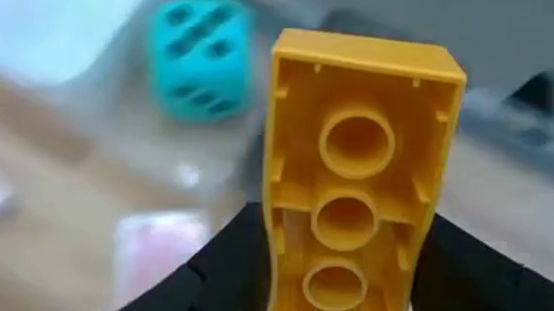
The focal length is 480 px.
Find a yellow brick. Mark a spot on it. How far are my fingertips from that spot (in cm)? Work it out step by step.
Where the fingertips would meet: pixel (338, 224), depth ≈ 10.9 cm
Yellow brick: pixel (356, 176), depth ≈ 8.9 cm
Forward = object depth − fingertip depth = 8.9 − 10.9 = -2.0 cm
Right of the fingertips ≈ 0.1 cm
Down from the fingertips ≈ -1.2 cm
Distance = √(forward² + right² + down²) = √((-2.0)² + 0.1² + (-1.2)²) = 2.3 cm
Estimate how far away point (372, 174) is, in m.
0.088
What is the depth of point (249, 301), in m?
0.074
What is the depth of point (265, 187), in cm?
9.0
